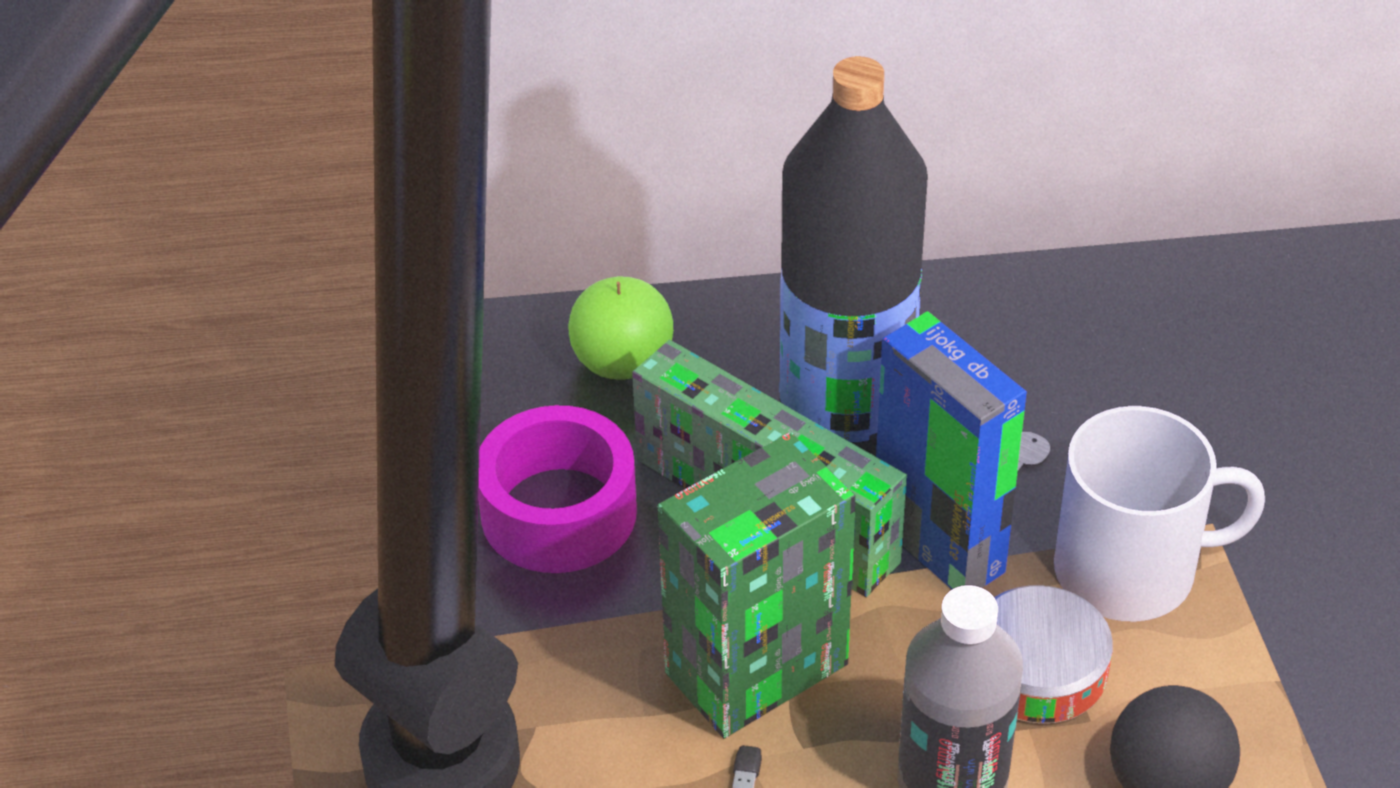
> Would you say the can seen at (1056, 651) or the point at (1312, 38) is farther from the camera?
point at (1312, 38)
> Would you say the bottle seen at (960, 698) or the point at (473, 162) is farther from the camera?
bottle seen at (960, 698)
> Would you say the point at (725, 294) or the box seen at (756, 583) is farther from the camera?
point at (725, 294)
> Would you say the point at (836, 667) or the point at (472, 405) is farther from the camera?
point at (836, 667)
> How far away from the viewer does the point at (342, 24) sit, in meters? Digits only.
2.97
